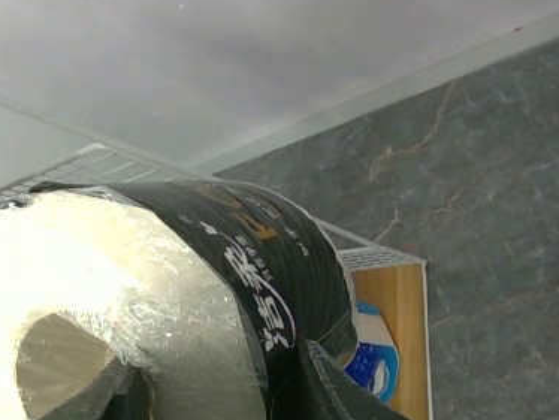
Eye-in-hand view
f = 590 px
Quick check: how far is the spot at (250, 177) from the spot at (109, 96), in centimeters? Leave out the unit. 17.2
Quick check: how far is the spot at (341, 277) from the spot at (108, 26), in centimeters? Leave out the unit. 37.1
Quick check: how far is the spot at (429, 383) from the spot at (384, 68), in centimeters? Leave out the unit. 28.7
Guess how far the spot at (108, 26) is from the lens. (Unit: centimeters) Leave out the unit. 48.5
